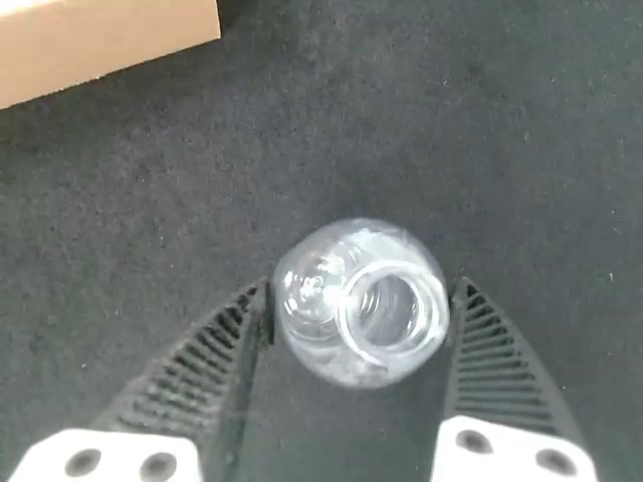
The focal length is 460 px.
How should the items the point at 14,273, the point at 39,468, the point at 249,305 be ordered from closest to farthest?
the point at 39,468, the point at 249,305, the point at 14,273

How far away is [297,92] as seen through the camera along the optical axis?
0.634 ft

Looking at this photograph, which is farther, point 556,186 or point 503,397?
point 556,186

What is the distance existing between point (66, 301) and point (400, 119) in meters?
0.156

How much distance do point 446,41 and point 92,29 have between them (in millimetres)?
140

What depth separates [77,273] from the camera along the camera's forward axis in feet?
0.600

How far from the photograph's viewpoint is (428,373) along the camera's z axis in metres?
0.186

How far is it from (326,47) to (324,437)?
0.534 feet

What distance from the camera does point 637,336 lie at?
196 mm

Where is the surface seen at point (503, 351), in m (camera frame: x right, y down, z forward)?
(0.040, 0.025, 0.098)

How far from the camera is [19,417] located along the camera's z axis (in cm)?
17.8

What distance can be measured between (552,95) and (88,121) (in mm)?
197

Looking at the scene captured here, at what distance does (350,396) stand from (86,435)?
126 mm

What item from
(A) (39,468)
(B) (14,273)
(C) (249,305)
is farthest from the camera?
(B) (14,273)

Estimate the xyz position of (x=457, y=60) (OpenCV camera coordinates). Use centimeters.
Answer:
(6.1, -7.6, 19.8)

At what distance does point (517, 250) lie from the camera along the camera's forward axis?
19.5cm

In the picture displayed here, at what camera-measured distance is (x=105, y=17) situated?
150mm

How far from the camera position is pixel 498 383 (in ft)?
0.297

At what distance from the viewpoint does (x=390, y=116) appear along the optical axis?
0.195 m

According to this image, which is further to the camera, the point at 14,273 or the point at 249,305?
the point at 14,273

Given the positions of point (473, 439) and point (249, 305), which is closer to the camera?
point (473, 439)

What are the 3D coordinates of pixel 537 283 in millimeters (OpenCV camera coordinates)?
(94, 20, 195)

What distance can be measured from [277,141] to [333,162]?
0.025 m
